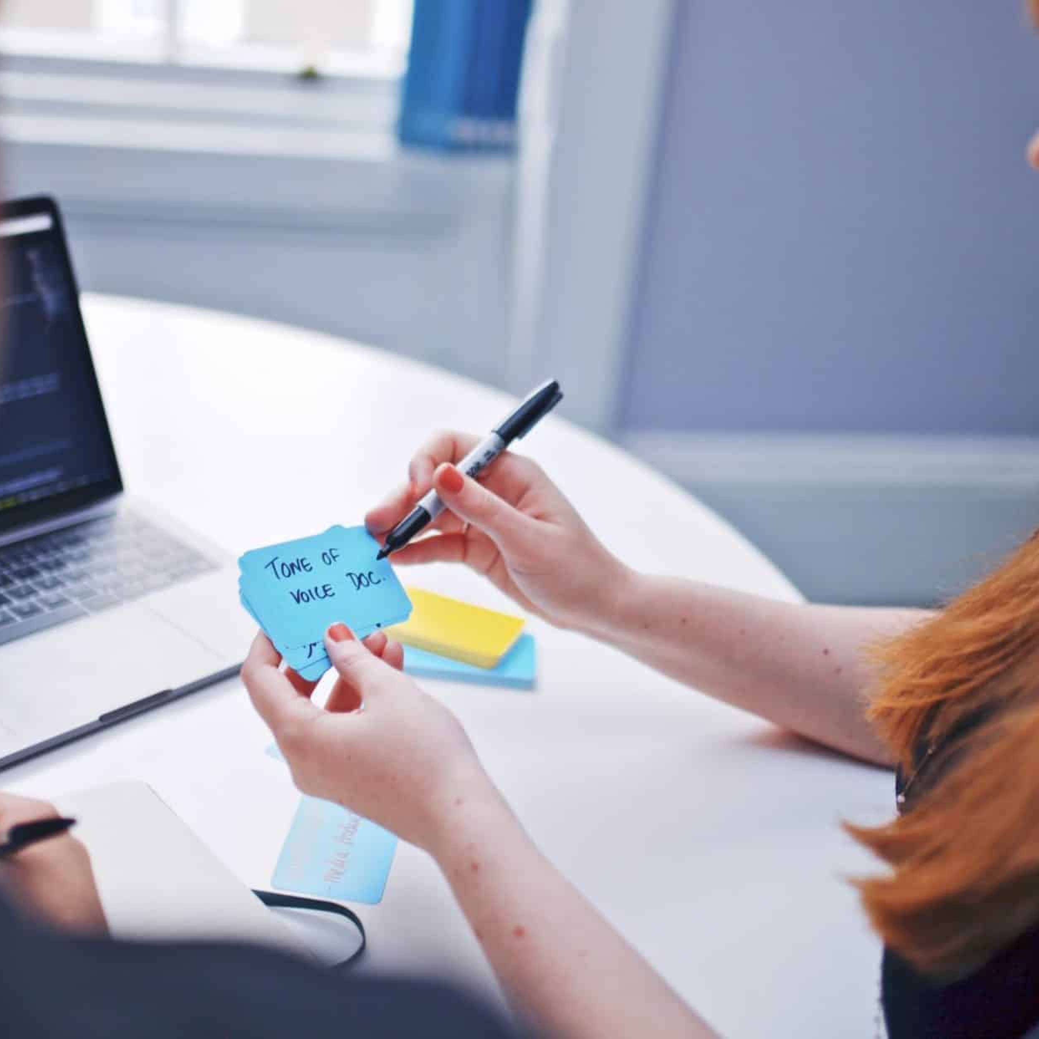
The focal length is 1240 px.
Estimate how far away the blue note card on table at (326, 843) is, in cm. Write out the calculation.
Edge pixels: (283, 840), (390, 872)
Physical size ~ 6.8 cm
Apparent size = sqrt((390 - 283)**2 + (872 - 840)**2) = 112 px
Distance from the camera = focal length * physical size / apparent size = 1240 * 6.8 / 112 = 75.3 cm
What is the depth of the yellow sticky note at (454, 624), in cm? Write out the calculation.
Edge pixels: (407, 595), (523, 631)
Physical size ~ 9.4 cm
Apparent size = sqrt((523 - 407)**2 + (631 - 595)**2) = 121 px
Distance from the camera = focal length * physical size / apparent size = 1240 * 9.4 / 121 = 96.3 cm
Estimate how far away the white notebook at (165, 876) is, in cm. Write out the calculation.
Edge pixels: (123, 782), (303, 952)
Physical size ~ 14.0 cm
Apparent size = sqrt((303 - 123)**2 + (952 - 782)**2) = 248 px
Distance from the camera = focal length * physical size / apparent size = 1240 * 14.0 / 248 = 70.0 cm
